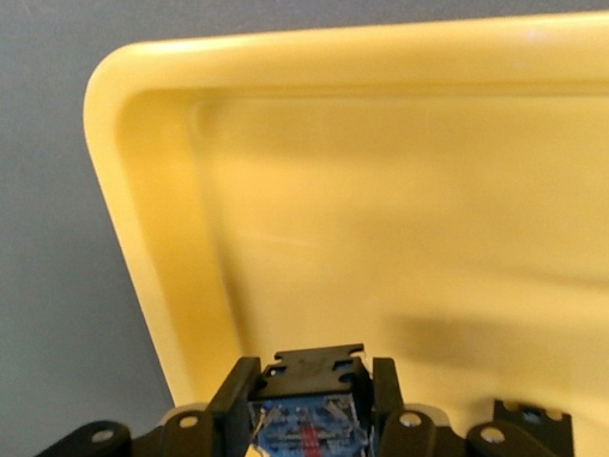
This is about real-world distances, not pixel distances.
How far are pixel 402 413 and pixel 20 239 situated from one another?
0.841 ft

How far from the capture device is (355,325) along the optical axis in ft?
0.657

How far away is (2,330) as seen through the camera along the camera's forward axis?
0.344m

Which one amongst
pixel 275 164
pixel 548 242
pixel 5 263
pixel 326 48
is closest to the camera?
pixel 326 48

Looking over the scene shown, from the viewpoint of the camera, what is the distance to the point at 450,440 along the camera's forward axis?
0.366ft

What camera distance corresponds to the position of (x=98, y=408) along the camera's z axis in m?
0.338

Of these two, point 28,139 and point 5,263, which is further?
point 5,263

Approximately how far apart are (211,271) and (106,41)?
0.105 m

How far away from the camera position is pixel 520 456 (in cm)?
9.7

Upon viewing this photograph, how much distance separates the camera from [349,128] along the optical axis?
6.35 inches

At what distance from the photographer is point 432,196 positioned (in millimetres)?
160

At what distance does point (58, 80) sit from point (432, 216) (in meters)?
0.175

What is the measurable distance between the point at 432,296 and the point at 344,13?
10.7 cm

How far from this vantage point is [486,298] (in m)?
0.168

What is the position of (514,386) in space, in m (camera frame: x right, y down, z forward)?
(0.085, 0.064, 0.181)

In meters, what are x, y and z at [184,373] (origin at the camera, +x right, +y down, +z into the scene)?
(-0.055, 0.066, 0.216)

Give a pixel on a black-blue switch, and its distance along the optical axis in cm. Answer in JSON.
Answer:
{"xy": [308, 428], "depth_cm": 13.9}

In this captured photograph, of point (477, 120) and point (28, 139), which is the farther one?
point (28, 139)
